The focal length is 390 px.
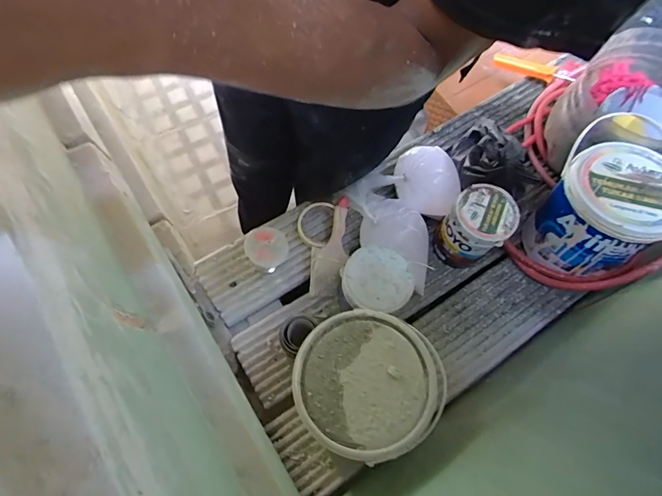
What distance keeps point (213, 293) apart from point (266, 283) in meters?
0.103

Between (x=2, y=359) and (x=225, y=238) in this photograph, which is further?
(x=225, y=238)

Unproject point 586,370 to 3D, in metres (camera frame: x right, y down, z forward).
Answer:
(0.276, 0.132, 0.417)

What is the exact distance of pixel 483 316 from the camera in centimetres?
72.8

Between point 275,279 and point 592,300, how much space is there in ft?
1.860

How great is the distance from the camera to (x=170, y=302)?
46.9cm

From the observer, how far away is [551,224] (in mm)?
671

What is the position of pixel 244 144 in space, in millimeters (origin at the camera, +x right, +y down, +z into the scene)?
(-177, -211, 788)

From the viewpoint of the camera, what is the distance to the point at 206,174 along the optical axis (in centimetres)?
145.9

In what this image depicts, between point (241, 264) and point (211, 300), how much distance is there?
0.089m

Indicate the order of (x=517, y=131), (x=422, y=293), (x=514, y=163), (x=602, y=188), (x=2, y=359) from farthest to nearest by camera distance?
(x=517, y=131) > (x=422, y=293) > (x=514, y=163) > (x=602, y=188) > (x=2, y=359)

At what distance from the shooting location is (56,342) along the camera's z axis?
0.174m

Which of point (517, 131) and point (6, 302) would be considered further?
point (517, 131)

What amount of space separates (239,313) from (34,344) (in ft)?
1.865

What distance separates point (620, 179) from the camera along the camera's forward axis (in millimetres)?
597

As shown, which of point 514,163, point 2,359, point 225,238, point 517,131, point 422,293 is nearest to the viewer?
point 2,359

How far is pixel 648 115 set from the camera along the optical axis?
2.233 ft

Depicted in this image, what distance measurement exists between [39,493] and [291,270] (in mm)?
620

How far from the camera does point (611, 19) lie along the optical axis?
0.233m

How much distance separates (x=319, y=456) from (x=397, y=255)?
34.7 cm

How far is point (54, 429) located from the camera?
158 mm

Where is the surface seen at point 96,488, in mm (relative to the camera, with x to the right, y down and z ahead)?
(-93, 95, 153)

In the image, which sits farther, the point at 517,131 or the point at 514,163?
the point at 517,131
